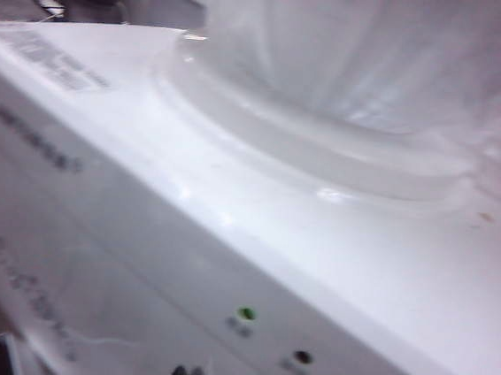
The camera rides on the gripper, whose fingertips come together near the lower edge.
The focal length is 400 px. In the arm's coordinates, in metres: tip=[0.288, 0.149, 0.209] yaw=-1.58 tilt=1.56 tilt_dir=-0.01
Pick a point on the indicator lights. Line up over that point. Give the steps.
Indicator lights: at (246, 313)
Where the gripper would land: (185, 367)
Offset right in the image ≈ 0.024 m
Offset up in the image ≈ 0.041 m
Image right, in the arm's axes = (cos(yaw), sin(yaw)) = (cos(-1.58), sin(-1.58)) = (-0.009, -1.000)
Image up, in the arm's axes = (-sin(yaw), cos(yaw)) = (1.000, -0.009)
Move = offset right × image right + offset up × image up = 0.024 × (-0.009, -1.000) + 0.041 × (1.000, -0.009) = (0.041, -0.024) m
Goal = tip + move = (0.288, 0.149) + (0.041, -0.024) = (0.329, 0.125) m
Distance to move = √(0.041² + (-0.024)²) = 0.048 m
Lined up before the move (within 0.02 m)? 0.048 ≥ 0.02, so no
